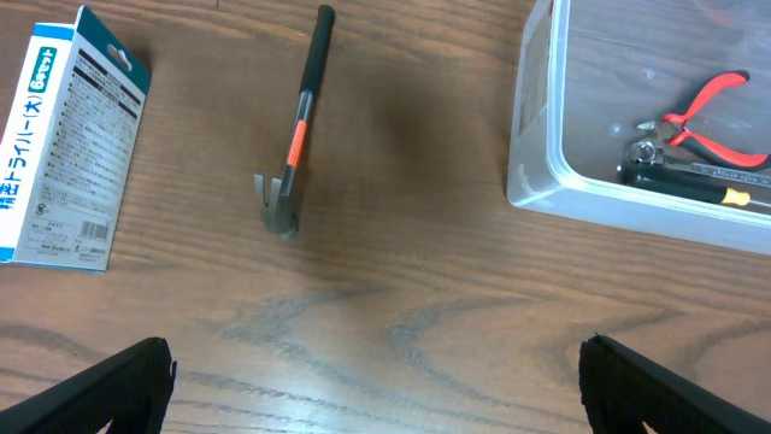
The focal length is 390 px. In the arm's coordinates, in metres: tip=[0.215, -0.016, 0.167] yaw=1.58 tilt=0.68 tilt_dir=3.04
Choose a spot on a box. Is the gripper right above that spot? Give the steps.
Box: at (84, 80)
Where the gripper would land: (362, 323)
Gap right in the image: about -0.167 m
Gap up in the image: about 0.139 m
Image right, in the arm's axes = (cos(yaw), sin(yaw)) = (cos(1.58), sin(1.58)) = (-0.009, 1.000)
Image up, in the arm's axes = (-sin(yaw), cos(yaw)) = (-1.000, -0.009)
Move = gap right * image right + gap up * image up = -0.167 * (-0.009, 1.000) + 0.139 * (-1.000, -0.009) = (-0.137, -0.168) m
Target = tip + move = (0.215, -0.016) + (-0.137, -0.168) = (0.078, -0.184) m
Distance to move = sqrt((-0.137)^2 + (-0.168)^2) = 0.217 m
Lined up (within 0.02 m)? 0.217 >= 0.02, so no
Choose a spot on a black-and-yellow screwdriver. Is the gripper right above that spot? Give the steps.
Black-and-yellow screwdriver: at (648, 176)
Where the gripper would land: (362, 323)
Gap right in the image: about 0.222 m
Gap up in the image: about 0.111 m
Image right, in the arm's axes = (cos(yaw), sin(yaw)) = (cos(1.58), sin(1.58)) = (-0.009, 1.000)
Image up, in the arm's axes = (-sin(yaw), cos(yaw)) = (-1.000, -0.009)
Move = gap right * image right + gap up * image up = 0.222 * (-0.009, 1.000) + 0.111 * (-1.000, -0.009) = (-0.113, 0.221) m
Target = tip + move = (0.215, -0.016) + (-0.113, 0.221) = (0.102, 0.205) m
Distance to move = sqrt((-0.113)^2 + 0.221^2) = 0.248 m
Lined up (within 0.02 m)? 0.248 >= 0.02, so no
